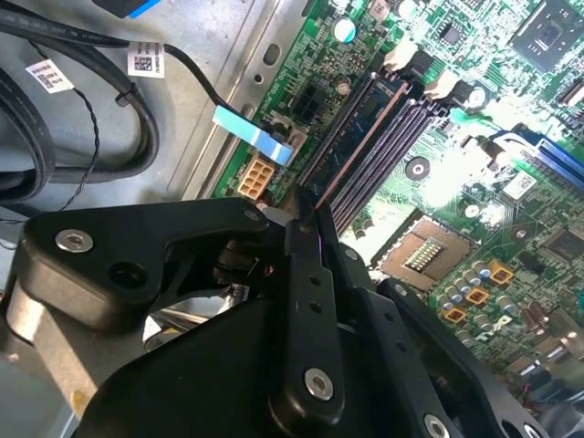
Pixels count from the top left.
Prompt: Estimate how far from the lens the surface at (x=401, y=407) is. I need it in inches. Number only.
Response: 2.5

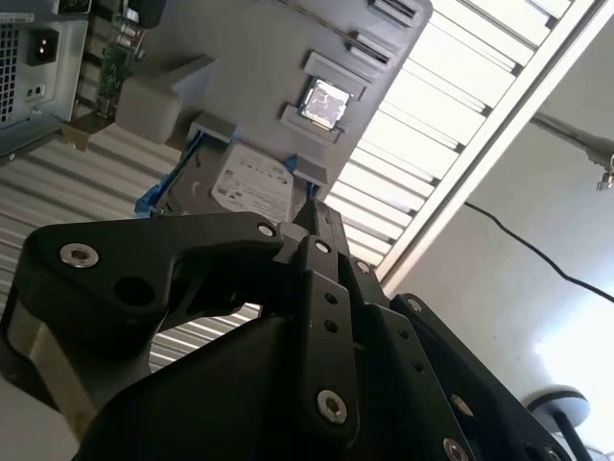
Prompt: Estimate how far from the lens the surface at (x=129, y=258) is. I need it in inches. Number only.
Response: 3.0

